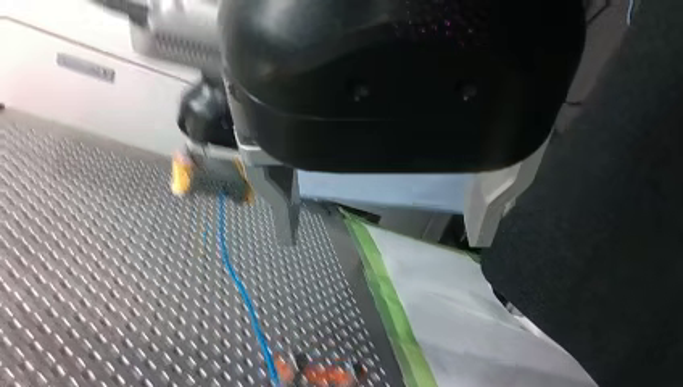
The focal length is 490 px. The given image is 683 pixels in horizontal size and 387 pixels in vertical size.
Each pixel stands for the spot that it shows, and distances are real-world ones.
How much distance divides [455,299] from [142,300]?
18.62 inches

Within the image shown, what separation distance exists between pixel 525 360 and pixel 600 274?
0.197 m

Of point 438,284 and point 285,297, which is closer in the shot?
point 285,297

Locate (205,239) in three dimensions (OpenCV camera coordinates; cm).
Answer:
(-17.2, 3.7, 59.5)

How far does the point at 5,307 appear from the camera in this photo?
37.9 centimetres

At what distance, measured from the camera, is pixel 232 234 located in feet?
2.083

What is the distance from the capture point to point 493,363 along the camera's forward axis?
0.624 metres

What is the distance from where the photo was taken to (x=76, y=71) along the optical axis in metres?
1.112

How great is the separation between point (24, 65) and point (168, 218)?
75.2 cm

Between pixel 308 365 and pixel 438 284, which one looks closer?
pixel 308 365

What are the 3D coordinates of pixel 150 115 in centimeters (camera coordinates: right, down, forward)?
(-47.1, -22.4, 118.0)

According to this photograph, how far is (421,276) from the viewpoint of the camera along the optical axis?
0.774 m

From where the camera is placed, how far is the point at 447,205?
920mm

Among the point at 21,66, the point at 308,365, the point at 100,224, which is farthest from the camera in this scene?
the point at 21,66

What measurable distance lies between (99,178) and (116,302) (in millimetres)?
254

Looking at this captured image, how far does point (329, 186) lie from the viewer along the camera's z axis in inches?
33.78

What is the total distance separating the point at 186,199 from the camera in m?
0.670
